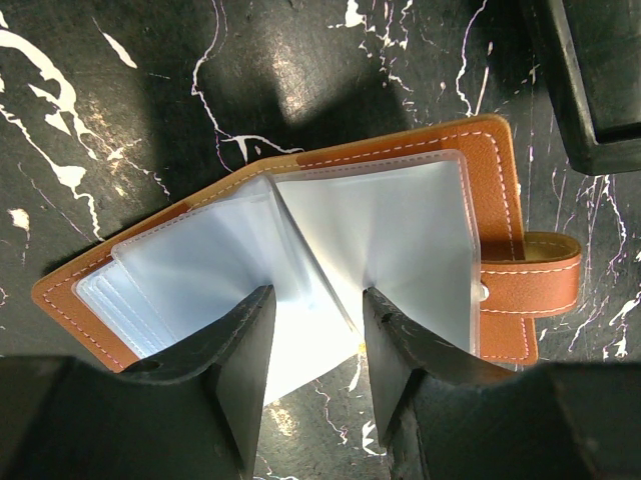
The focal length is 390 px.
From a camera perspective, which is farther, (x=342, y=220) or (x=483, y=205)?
(x=342, y=220)

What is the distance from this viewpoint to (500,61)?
0.451 ft

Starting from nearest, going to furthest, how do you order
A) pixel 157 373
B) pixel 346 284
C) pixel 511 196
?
1. pixel 157 373
2. pixel 511 196
3. pixel 346 284

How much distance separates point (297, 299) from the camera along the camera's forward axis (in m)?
0.154

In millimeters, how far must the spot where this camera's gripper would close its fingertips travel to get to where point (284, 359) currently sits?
37

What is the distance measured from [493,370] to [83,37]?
0.412 feet

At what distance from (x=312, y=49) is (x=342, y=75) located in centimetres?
1.2

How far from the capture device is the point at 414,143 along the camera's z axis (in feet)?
0.325

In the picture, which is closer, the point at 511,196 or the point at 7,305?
the point at 511,196

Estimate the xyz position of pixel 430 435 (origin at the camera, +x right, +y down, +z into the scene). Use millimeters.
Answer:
(16, 29, 58)

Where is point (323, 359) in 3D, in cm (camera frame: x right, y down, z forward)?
(0.0, 5.2, 17.6)

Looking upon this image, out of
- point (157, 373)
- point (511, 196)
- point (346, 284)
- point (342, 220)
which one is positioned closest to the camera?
point (157, 373)

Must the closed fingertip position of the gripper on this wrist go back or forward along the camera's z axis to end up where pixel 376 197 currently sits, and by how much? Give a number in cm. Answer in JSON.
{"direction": "back", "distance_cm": 3.7}

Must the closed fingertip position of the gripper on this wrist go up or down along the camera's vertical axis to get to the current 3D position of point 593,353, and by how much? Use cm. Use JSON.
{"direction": "down", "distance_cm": 5.3}

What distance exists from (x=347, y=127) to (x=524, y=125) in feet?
0.245

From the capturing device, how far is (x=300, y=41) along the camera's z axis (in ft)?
0.382

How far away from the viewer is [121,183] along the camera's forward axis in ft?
0.398

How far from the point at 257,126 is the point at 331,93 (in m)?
0.026

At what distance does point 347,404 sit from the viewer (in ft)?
0.677

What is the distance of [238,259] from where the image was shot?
0.137 metres

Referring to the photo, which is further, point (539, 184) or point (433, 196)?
point (539, 184)

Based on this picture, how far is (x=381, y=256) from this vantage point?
0.129m

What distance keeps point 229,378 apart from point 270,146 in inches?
3.16

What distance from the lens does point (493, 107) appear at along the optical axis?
5.73 inches

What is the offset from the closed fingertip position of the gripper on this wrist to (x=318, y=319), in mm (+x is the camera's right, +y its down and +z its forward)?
(1, 12, 13)

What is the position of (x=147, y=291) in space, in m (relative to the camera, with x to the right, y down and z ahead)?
(-0.059, 0.016, 0.131)
